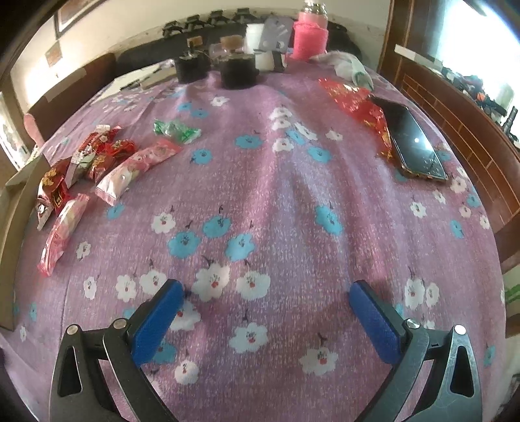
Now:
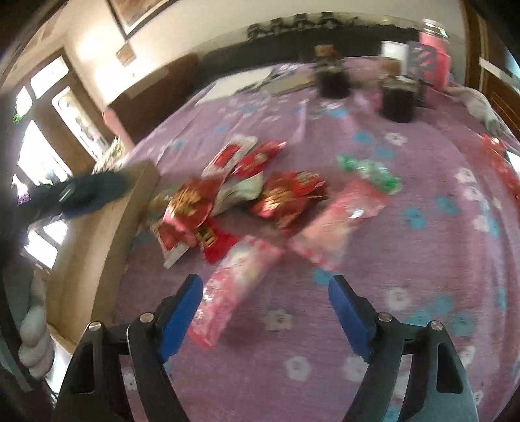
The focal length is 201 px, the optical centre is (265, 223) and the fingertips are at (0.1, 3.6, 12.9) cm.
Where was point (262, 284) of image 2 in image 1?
[79, 224]
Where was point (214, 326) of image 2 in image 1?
[50, 258]
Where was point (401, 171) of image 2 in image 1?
[210, 124]
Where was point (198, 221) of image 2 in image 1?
[52, 189]
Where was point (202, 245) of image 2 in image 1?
[55, 207]
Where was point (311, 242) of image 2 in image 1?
[104, 187]
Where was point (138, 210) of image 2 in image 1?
[32, 198]
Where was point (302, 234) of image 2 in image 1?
[101, 182]
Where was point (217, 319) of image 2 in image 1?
[51, 252]
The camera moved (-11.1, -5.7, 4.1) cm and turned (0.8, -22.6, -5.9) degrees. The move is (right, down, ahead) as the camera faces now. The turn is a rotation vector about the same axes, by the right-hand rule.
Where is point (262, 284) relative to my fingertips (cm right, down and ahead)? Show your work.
Match in image 1: (79, 224)
Lens distortion: too large to triangulate
Depth by eye ≈ 14.8 cm
Right of the camera ≈ -0.2 cm
Down from the camera ≈ 4.7 cm
Offset = (right, down, depth) - fingertips = (-0.2, 4.7, 14.8) - (0.1, 3.6, 12.9) = (-0.3, 1.1, 1.9) cm
If I closed now, would that point be between the fingertips? no
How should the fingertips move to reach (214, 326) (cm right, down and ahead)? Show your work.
Match in image 1: (50, 258)
Lens distortion: too large to triangulate
Depth by eye ≈ 12.6 cm
Right of the camera ≈ -3.6 cm
Down from the camera ≈ 7.3 cm
Offset = (right, down, depth) - fingertips = (-3.6, 7.3, 12.6) - (0.1, 3.6, 12.9) = (-3.7, 3.7, -0.3) cm
If I closed now, would that point be between the fingertips? no
